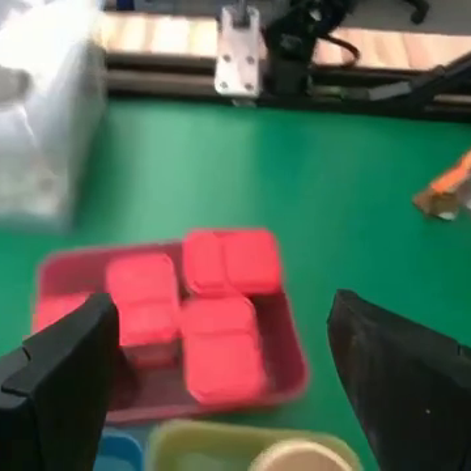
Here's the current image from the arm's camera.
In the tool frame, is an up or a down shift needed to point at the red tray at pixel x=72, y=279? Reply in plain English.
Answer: To aim directly at the red tray at pixel x=72, y=279, the end effector must shift, in its own frame, down.
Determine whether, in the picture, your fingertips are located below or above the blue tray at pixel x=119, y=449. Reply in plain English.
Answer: The fingertips appear above the blue tray at pixel x=119, y=449 in the picture.
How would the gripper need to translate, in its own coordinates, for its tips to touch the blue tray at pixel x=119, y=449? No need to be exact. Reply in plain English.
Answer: Shift 5 cm to the left, 18 cm down and 13 cm forward.
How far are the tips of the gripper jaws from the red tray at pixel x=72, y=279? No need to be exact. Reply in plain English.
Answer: That's about 23 cm.
